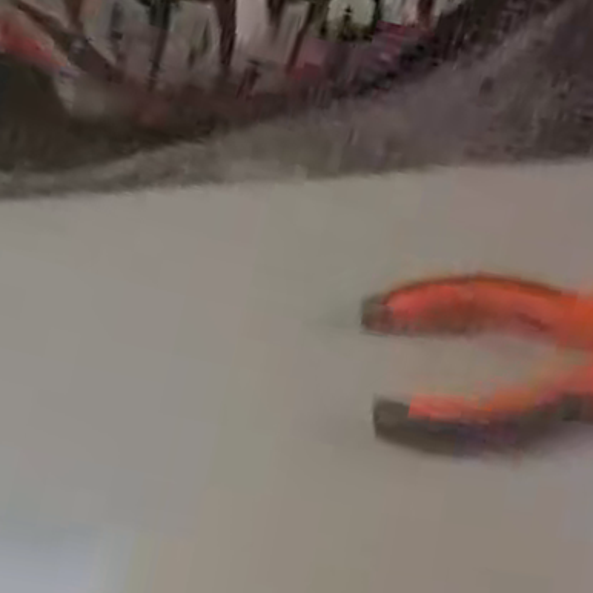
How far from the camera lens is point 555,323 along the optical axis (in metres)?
0.340

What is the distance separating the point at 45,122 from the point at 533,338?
214mm

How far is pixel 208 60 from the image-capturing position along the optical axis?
0.385 metres

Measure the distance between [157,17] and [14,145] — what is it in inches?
4.57

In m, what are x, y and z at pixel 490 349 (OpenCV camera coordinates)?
(0.059, 0.016, 0.344)

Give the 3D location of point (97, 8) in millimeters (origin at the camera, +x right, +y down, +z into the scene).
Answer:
(-58, -85, 354)

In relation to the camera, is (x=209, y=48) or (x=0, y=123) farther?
(x=0, y=123)

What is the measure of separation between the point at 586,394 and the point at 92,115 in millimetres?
224

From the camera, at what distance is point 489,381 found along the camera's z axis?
1.119 ft

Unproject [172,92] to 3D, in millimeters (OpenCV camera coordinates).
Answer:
(-43, -71, 416)

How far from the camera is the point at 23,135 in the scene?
45.0 centimetres

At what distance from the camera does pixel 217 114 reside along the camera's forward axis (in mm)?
430

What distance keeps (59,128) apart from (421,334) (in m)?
0.178

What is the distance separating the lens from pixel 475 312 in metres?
0.350

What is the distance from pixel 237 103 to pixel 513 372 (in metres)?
0.148

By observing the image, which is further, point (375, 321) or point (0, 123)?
point (0, 123)

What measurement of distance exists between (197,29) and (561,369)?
152 mm

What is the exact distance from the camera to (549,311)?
0.342 metres

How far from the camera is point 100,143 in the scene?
45.0 cm

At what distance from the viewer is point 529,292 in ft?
1.137
